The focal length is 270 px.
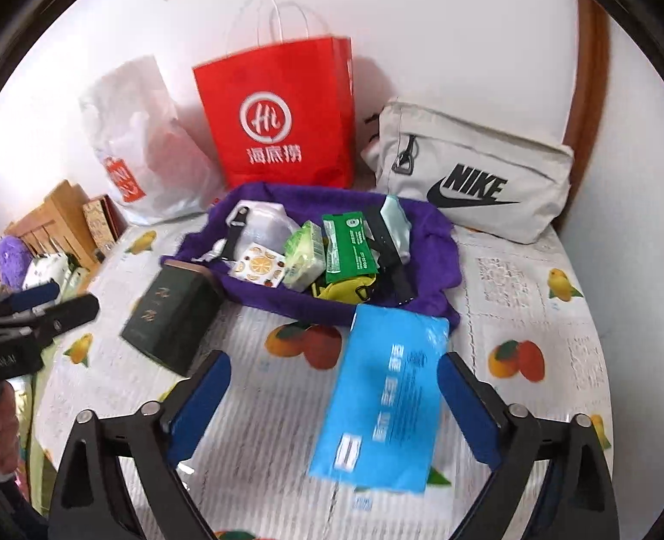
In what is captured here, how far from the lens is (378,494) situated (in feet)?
0.552

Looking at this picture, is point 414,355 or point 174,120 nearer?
point 414,355

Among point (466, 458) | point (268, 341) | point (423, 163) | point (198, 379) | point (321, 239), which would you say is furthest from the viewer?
point (423, 163)

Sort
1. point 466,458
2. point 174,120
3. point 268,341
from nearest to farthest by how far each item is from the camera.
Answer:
1. point 466,458
2. point 268,341
3. point 174,120

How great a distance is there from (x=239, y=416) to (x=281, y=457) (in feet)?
0.200

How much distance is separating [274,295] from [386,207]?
0.583 feet

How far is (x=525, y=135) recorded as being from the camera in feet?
0.914

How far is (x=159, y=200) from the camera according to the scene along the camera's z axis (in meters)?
0.395

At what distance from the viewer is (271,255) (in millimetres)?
352

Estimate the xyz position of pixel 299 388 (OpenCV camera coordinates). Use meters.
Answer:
(-0.033, 0.119, 0.248)

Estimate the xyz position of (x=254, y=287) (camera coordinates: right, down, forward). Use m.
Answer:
(-0.087, 0.019, 0.289)

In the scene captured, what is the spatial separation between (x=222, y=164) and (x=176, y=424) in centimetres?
46.9

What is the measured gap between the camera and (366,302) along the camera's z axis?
0.965ft

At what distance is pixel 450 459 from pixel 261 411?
191mm

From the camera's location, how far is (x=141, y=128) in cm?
29.5

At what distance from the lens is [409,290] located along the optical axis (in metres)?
0.289

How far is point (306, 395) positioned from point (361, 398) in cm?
8.1

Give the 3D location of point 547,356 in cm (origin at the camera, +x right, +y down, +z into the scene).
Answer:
(26.1, 10.2, 23.0)

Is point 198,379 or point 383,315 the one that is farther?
point 383,315

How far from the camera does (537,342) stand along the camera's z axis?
0.245 metres

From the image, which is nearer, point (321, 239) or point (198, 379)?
point (198, 379)

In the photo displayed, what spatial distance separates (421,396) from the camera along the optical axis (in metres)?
0.177

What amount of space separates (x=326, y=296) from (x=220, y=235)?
0.710 feet
